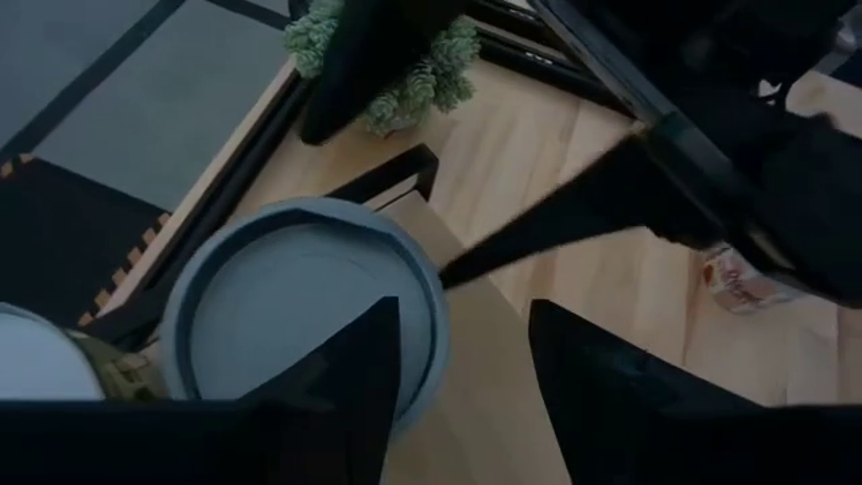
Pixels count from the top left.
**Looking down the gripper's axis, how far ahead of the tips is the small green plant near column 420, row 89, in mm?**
~231 mm

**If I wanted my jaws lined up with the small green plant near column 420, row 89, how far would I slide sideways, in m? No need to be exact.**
0.02 m to the left

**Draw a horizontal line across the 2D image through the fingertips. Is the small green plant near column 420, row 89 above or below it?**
above

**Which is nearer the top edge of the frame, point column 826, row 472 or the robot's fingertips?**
the robot's fingertips

